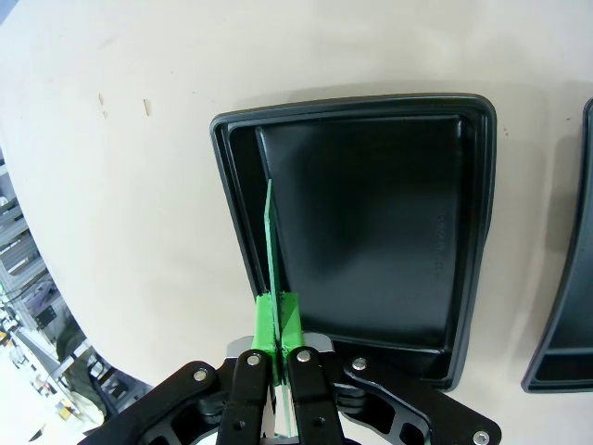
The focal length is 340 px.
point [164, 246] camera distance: 11 in
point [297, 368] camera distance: 4 in
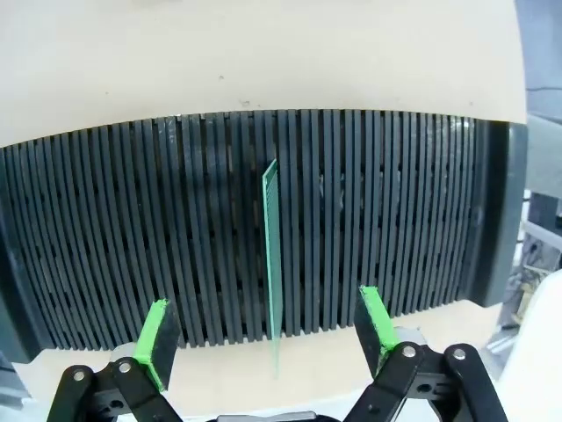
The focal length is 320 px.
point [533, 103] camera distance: 50 in
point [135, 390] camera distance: 3 in
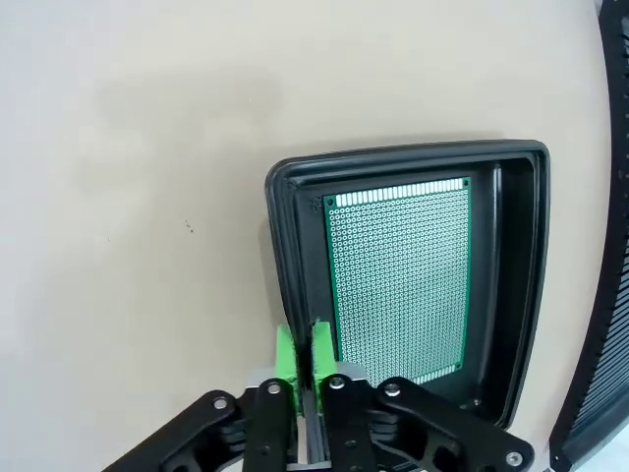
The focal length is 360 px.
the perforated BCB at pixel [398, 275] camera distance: 6 in
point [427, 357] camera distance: 7 in
